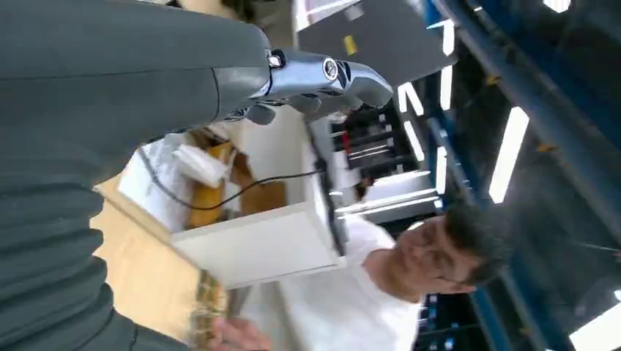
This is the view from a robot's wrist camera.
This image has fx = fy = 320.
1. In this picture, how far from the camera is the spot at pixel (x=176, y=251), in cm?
It's roughly 50.2 cm from the lens.
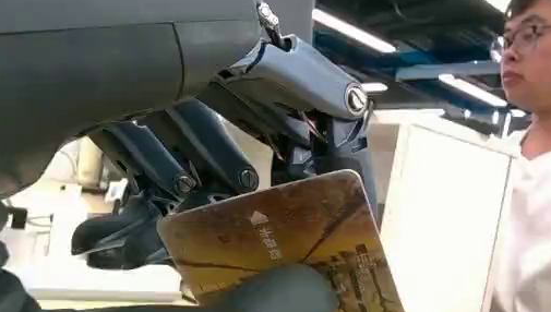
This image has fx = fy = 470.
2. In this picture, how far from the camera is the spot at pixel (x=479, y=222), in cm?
It's roughly 52.9 cm from the lens.
